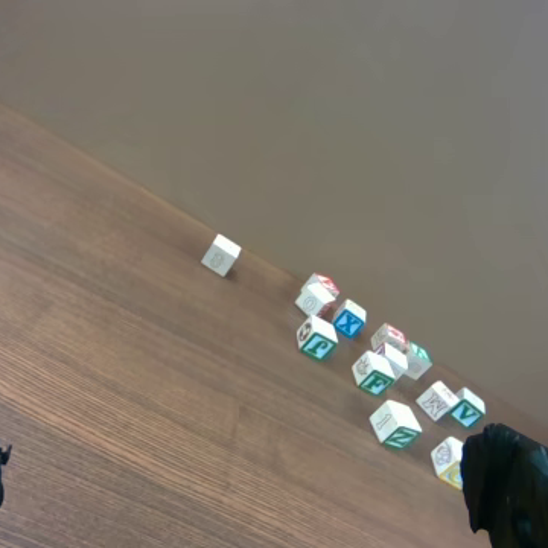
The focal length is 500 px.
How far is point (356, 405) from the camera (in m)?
0.486
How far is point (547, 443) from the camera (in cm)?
67.9
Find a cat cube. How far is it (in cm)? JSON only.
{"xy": [219, 258], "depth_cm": 53.6}
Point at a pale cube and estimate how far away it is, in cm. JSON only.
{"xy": [446, 454], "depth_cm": 47.0}
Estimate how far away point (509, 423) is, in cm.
66.1
